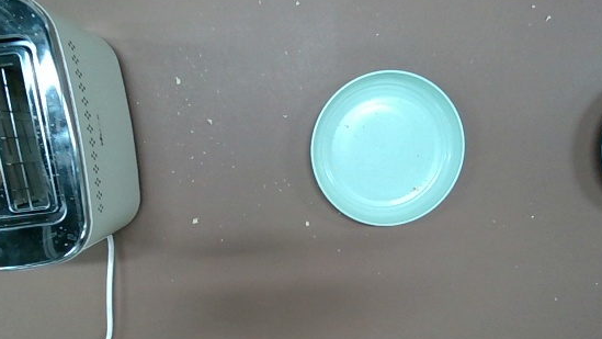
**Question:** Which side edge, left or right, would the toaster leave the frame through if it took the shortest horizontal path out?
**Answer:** left

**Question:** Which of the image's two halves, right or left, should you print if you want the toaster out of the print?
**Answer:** right

